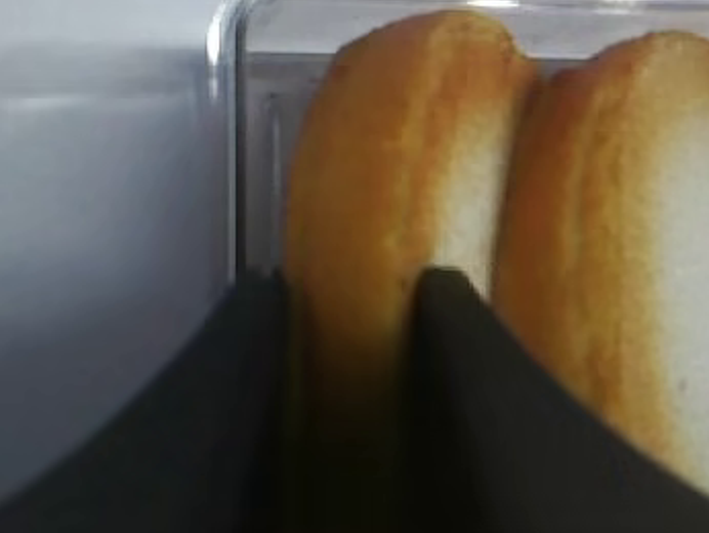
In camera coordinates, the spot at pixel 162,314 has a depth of 7.0 inches.
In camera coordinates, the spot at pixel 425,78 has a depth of 4.6 inches.
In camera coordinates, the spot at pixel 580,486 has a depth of 2.9 inches.
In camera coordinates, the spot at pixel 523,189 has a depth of 5.1 inches.
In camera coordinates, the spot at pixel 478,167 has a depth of 4.9 inches.
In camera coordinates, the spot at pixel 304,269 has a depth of 4.5 inches.
